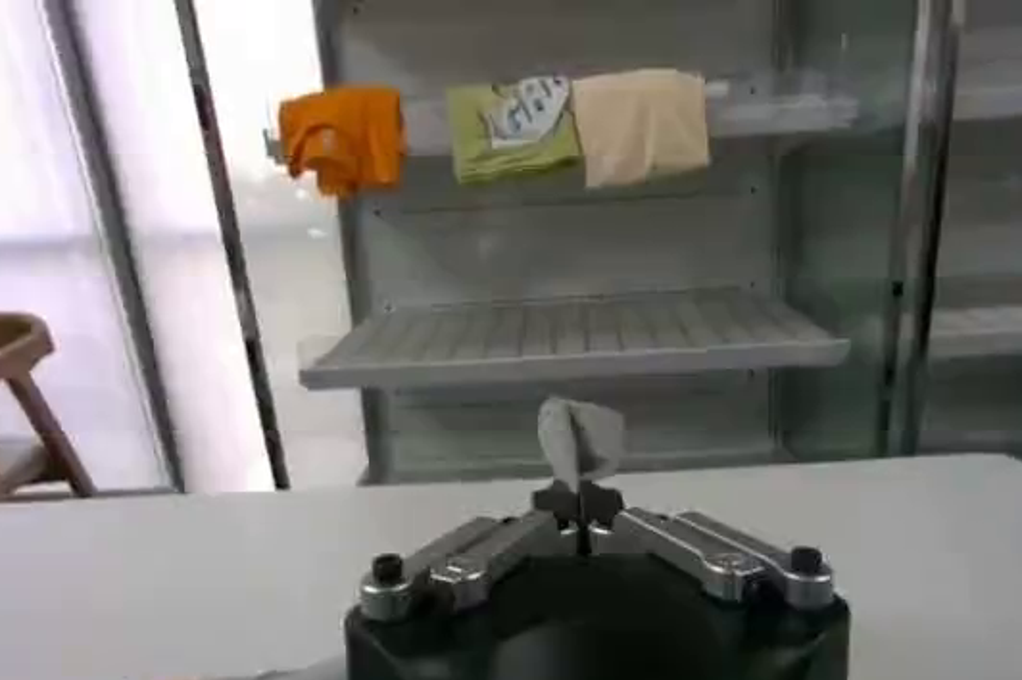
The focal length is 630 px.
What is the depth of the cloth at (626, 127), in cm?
92.3
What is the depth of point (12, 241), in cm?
162.7
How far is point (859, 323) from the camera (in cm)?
100.4
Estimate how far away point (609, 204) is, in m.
1.30
